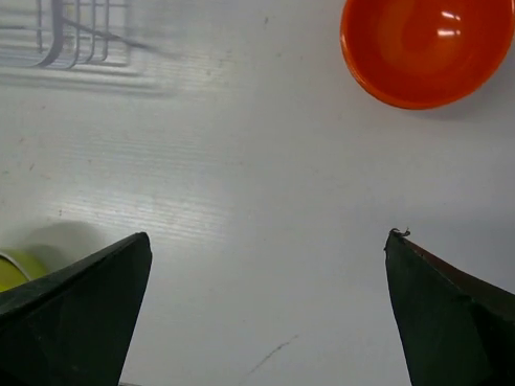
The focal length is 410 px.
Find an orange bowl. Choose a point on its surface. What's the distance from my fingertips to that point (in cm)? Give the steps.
Where the fingertips would meet: pixel (265, 243), depth ≈ 14.9 cm
Orange bowl: pixel (429, 17), depth ≈ 30.5 cm
Forward = object depth - fingertip depth = 30.5 - 14.9 = 15.6 cm
Right of the fingertips ≈ 11.7 cm
Down from the fingertips ≈ -14.9 cm
Total distance = sqrt(forward^2 + right^2 + down^2) = sqrt(15.6^2 + 11.7^2 + (-14.9)^2) = 24.5 cm
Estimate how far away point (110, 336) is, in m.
0.116
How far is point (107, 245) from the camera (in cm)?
40.9
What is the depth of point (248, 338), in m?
0.409
